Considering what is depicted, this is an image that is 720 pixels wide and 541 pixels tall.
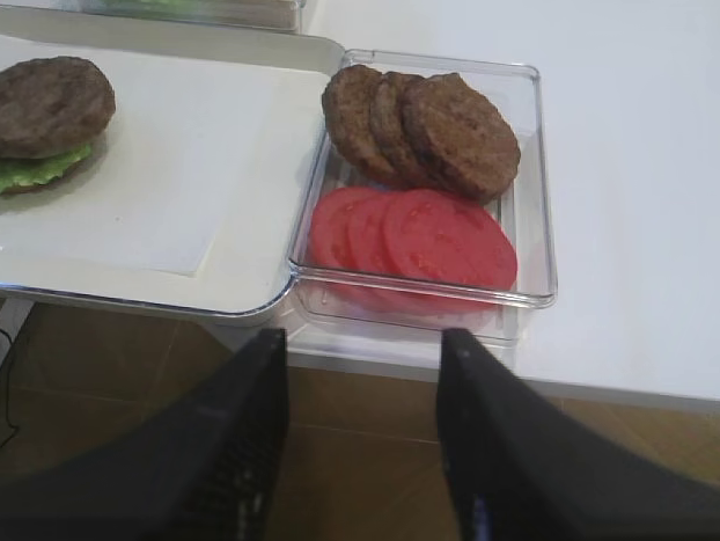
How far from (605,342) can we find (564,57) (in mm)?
270

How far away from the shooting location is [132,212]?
352 millimetres

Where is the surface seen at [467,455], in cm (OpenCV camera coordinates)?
(1.8, 3.2, 9.8)

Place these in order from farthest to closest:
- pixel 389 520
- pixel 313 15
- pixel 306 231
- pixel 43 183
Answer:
pixel 389 520, pixel 313 15, pixel 43 183, pixel 306 231

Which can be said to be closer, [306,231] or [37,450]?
[306,231]

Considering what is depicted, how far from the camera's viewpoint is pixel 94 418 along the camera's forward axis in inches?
42.35

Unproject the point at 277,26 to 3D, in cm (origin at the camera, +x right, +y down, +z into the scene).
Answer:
(-6.4, -19.0, 43.6)

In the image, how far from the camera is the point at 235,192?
14.37 inches

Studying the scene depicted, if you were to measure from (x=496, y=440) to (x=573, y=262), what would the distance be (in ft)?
0.947

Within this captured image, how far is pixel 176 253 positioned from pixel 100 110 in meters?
0.100

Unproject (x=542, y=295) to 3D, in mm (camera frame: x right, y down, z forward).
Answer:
(86, 12, 268)

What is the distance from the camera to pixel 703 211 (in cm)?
37.1

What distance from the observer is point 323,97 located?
1.116ft

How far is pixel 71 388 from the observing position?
1105 millimetres

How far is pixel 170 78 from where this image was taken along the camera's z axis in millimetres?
432

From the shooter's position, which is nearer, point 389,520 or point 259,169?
point 259,169

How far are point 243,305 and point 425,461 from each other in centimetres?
86.1

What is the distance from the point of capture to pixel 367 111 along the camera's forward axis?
13.49 inches

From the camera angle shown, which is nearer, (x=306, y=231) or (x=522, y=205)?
(x=306, y=231)

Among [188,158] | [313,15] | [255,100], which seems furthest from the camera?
[313,15]

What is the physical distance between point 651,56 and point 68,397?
3.593 feet

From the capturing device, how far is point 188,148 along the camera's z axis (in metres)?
0.387

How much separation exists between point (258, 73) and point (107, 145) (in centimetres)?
12.7
